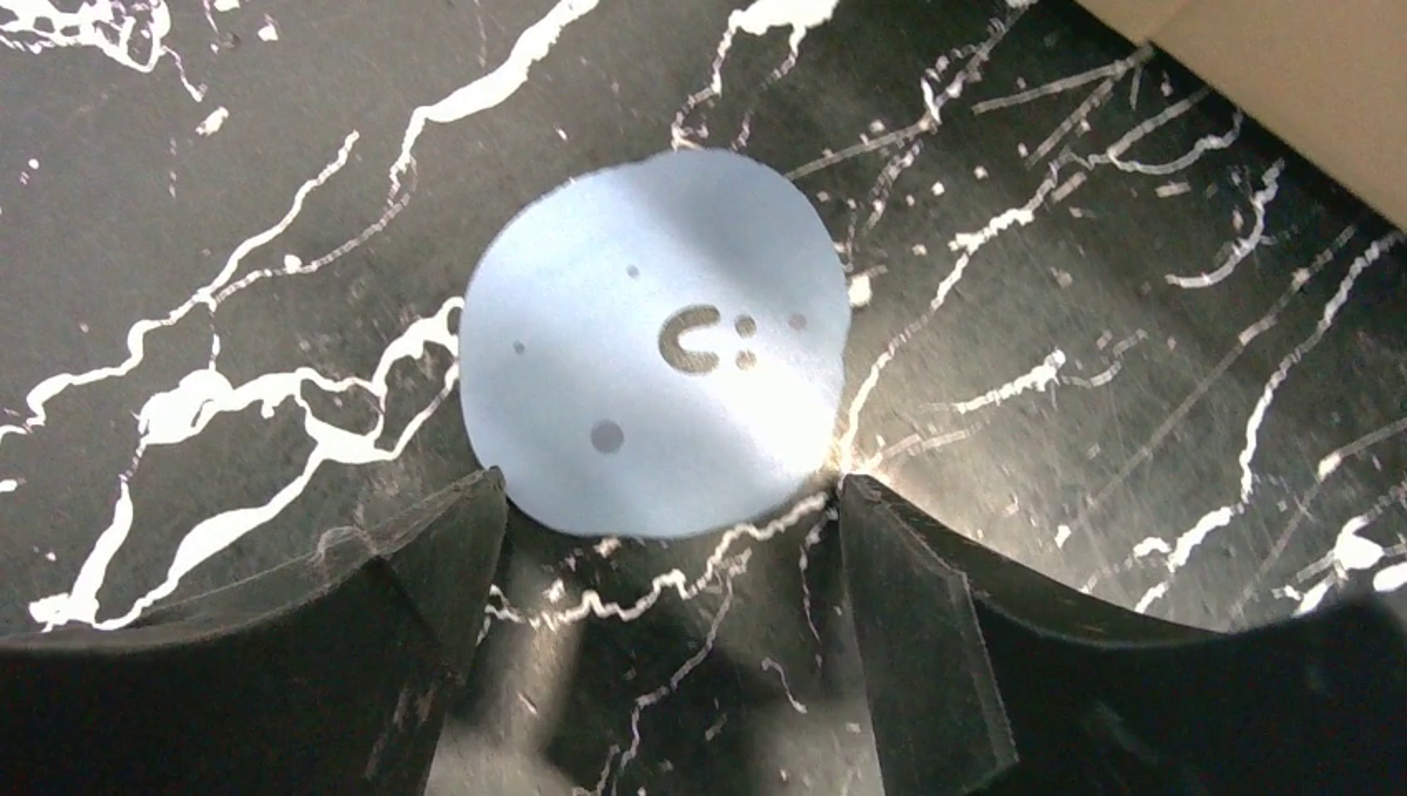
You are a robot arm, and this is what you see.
**Question:** Can you estimate how wide the blue-grey coaster at (657, 319) actually is (cm)? Round it.
**Answer:** About 8 cm.

